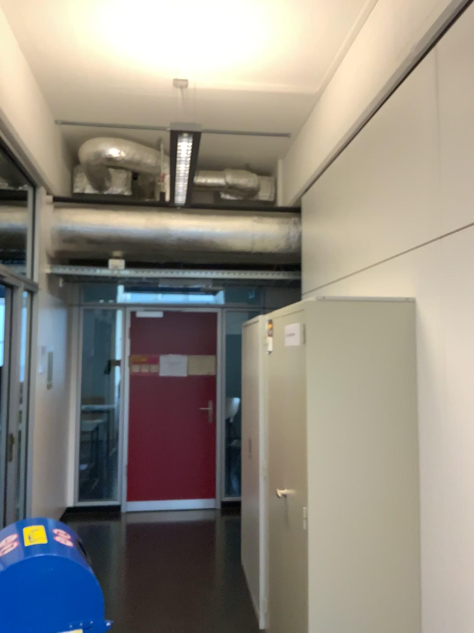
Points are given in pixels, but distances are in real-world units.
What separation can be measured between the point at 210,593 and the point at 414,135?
315 cm

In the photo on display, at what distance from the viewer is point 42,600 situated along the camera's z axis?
1.52m

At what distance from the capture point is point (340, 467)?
2299 mm

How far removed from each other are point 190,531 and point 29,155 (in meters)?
3.46

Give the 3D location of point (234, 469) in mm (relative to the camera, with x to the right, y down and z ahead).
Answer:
(-13, 1437, 4781)

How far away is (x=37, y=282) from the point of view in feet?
12.8

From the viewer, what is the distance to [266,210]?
4680mm

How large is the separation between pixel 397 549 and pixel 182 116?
3405mm

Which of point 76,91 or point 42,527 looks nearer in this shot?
point 42,527

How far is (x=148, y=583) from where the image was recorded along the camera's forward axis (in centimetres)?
377

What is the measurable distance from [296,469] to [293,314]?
77cm

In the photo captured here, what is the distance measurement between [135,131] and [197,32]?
1.51 meters

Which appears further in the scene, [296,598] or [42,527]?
[296,598]

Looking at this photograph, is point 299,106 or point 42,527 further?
point 299,106

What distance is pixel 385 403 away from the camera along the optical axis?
234 centimetres

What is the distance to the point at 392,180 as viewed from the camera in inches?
104

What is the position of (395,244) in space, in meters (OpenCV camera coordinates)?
(0.78, -0.32, 2.61)

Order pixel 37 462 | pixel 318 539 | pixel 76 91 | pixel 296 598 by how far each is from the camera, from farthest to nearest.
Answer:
1. pixel 37 462
2. pixel 76 91
3. pixel 296 598
4. pixel 318 539

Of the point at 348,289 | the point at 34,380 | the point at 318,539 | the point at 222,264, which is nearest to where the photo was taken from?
the point at 318,539

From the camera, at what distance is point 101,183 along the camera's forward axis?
445cm

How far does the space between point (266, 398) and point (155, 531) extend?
8.73 ft

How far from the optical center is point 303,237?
4559 mm

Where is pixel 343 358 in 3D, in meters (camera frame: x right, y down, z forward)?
(0.47, 0.21, 2.34)
